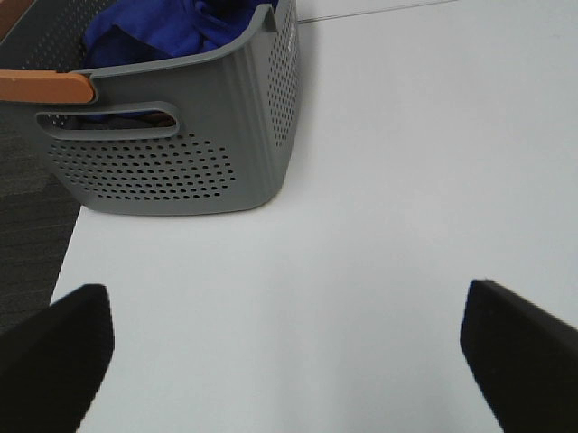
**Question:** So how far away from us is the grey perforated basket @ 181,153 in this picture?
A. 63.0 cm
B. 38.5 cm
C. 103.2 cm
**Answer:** B

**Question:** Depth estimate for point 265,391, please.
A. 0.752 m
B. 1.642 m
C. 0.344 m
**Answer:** C

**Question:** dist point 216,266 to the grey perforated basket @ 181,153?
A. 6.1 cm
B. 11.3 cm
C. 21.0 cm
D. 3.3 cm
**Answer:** B

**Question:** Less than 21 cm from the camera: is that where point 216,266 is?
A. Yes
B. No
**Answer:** B

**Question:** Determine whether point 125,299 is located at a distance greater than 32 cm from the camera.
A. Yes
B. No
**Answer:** A

